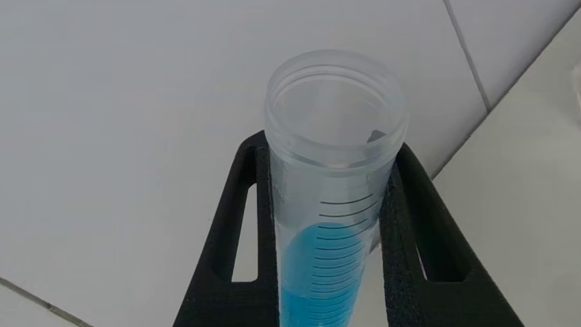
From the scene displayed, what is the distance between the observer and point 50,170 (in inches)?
10.87

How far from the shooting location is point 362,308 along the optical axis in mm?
420

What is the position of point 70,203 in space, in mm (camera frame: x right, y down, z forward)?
(-145, 27, 289)

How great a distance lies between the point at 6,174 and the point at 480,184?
0.395 m

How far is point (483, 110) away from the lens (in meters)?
0.484

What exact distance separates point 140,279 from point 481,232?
297mm

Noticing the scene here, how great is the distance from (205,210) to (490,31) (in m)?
0.338

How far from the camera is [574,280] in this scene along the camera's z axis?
1.096 feet

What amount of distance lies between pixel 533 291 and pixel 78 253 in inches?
13.38

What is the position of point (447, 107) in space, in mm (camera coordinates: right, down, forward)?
(161, -57, 454)

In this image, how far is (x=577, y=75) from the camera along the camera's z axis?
352 mm

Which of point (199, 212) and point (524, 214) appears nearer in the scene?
point (199, 212)

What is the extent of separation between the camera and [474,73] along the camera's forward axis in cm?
46.0

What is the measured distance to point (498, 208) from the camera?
1.336 ft

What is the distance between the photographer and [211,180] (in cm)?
33.8

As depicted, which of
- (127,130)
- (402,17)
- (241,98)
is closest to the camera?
(127,130)

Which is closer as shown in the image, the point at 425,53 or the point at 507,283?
the point at 507,283

